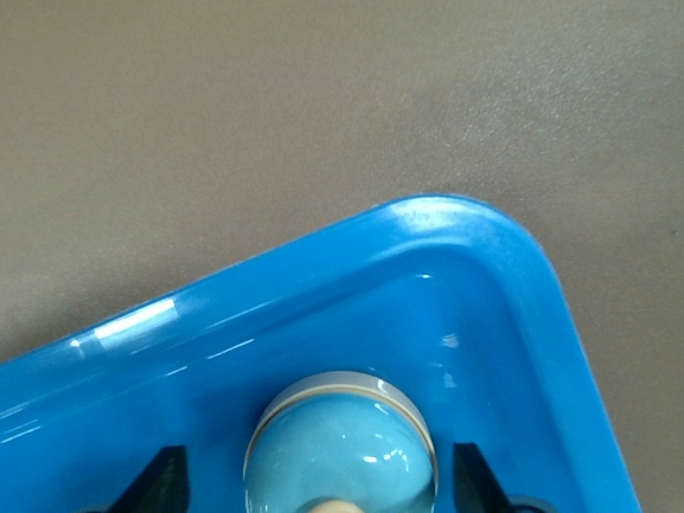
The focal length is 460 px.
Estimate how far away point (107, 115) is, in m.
0.152
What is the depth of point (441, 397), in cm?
15.7
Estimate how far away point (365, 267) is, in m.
0.121
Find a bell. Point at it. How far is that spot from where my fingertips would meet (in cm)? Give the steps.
Where the fingertips would meet: at (320, 453), depth: about 16.4 cm
Bell: at (339, 473), depth: about 12.3 cm
Forward = object depth - fingertip depth = 12.3 - 16.4 = -4.1 cm
Right of the fingertips: about 0.8 cm
Down from the fingertips: about -0.9 cm
Total distance = sqrt(forward^2 + right^2 + down^2) = sqrt((-4.1)^2 + 0.8^2 + (-0.9)^2) = 4.3 cm
